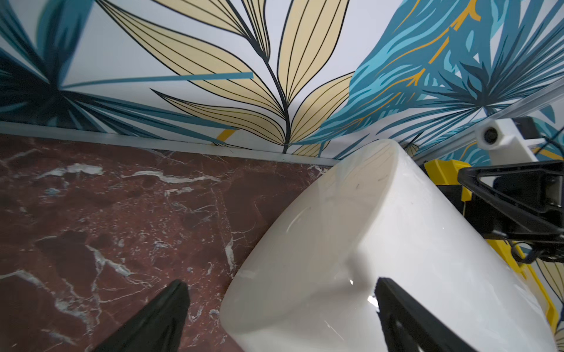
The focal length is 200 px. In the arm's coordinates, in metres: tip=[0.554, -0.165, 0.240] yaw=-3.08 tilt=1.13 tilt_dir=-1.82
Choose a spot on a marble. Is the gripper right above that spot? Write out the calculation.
Marble: pixel (118, 220)
Where the gripper would land: (190, 300)
Gap right in the image ≈ -0.103 m
Gap up in the image ≈ 0.079 m
Image right, in the arm's axes = (cos(yaw), sin(yaw)) = (cos(-3.08), sin(-3.08)) = (-0.998, -0.062)
Image up, in the arm's axes = (-sin(yaw), cos(yaw)) = (0.062, -0.998)
Move = gap right * image right + gap up * image up = -0.103 * (-0.998, -0.062) + 0.079 * (0.062, -0.998) = (0.108, -0.072) m
Target = tip + move = (0.554, -0.165) + (0.108, -0.072) = (0.662, -0.237) m
Distance to move = sqrt(0.108^2 + (-0.072)^2) = 0.130 m
Lined up (within 0.02 m)? 0.130 >= 0.02, so no
